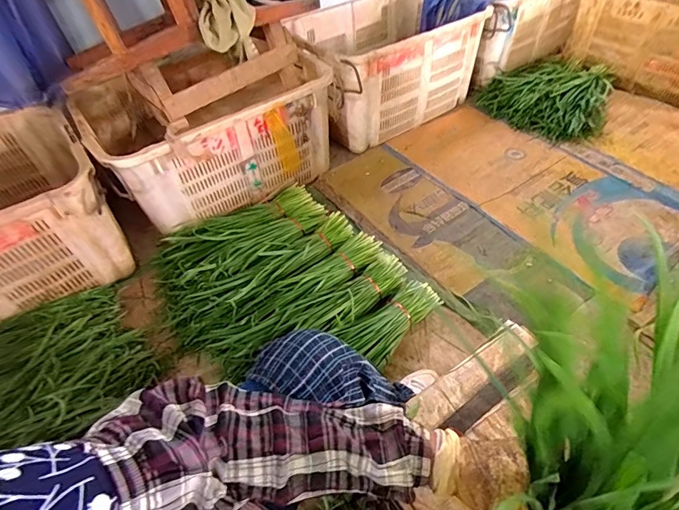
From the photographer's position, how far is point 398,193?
1.308 m

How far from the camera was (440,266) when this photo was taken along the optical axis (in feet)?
3.606

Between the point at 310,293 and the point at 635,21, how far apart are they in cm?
147.0

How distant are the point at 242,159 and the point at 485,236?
72.8 centimetres

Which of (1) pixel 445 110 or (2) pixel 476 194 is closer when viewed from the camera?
(2) pixel 476 194

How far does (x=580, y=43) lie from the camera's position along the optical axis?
5.080 feet

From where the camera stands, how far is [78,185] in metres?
0.869

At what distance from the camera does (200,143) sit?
1.022 meters

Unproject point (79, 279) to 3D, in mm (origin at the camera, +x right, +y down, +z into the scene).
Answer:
(-653, 62, 1020)

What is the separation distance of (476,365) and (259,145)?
83.0 cm

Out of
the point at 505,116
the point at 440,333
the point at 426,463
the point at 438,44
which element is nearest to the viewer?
the point at 426,463

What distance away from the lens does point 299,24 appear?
1412 millimetres

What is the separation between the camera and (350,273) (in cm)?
101.5

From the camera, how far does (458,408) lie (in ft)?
1.948

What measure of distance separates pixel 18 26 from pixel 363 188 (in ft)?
3.084

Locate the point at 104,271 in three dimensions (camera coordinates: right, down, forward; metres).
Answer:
(-0.608, 0.042, 1.050)

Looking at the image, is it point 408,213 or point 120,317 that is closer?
point 120,317

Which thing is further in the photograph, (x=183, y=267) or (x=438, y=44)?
(x=438, y=44)

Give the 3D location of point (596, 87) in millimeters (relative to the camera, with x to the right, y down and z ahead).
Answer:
(898, -585, 1397)

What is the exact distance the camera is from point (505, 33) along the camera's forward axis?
1.450 meters

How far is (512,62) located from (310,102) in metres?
0.959

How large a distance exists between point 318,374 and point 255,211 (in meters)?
0.811

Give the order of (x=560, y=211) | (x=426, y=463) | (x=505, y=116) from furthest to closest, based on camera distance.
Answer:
(x=505, y=116)
(x=560, y=211)
(x=426, y=463)
